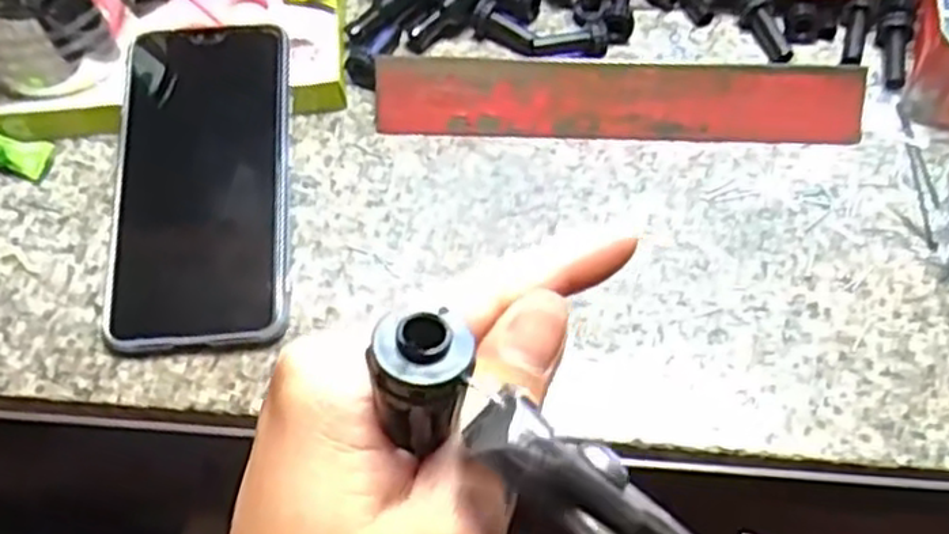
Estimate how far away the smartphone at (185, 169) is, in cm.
39.1
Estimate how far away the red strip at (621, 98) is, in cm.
42.2
